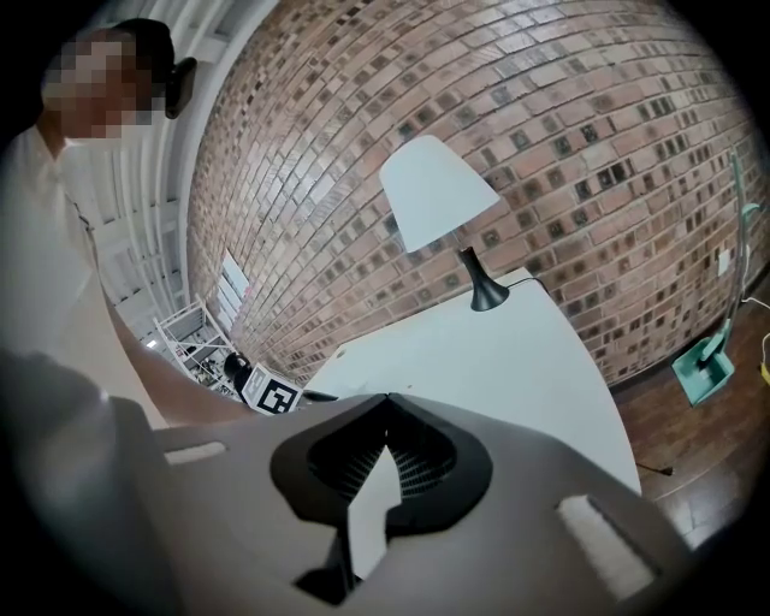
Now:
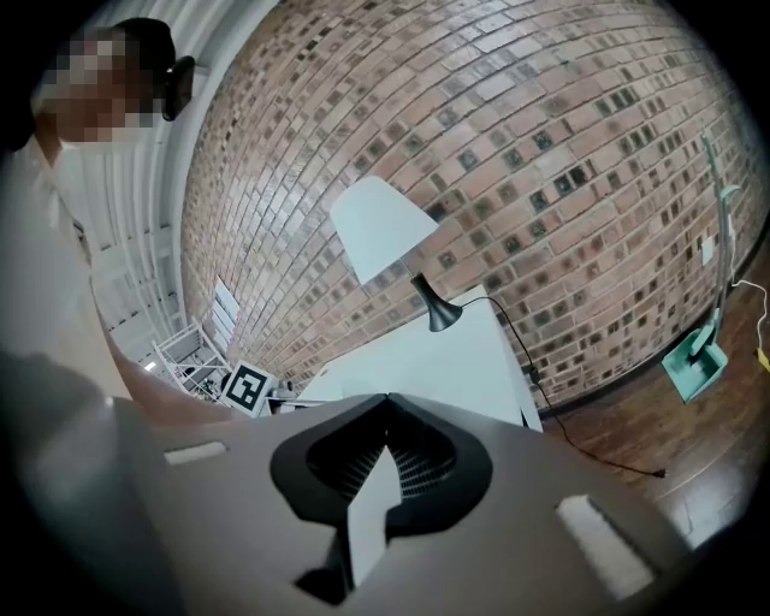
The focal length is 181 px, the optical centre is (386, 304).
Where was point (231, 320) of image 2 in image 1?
[238, 297]
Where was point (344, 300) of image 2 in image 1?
[370, 276]
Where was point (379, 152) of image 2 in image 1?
[427, 120]
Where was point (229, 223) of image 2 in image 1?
[244, 191]
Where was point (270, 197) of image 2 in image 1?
[295, 162]
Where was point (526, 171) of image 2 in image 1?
[573, 160]
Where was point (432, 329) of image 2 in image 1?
[475, 308]
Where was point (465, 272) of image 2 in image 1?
[507, 253]
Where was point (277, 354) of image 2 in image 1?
[286, 334]
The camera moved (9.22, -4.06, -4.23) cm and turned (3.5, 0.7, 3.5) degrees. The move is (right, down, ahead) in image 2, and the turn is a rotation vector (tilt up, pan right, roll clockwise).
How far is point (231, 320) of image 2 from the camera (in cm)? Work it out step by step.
Match in image 1: (238, 297)
Lens distortion: too large to triangulate
Depth by eye ≈ 116.2 cm
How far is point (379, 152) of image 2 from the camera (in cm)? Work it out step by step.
Match in image 1: (427, 120)
Lens distortion: too large to triangulate
Depth by eye ≈ 40.8 cm
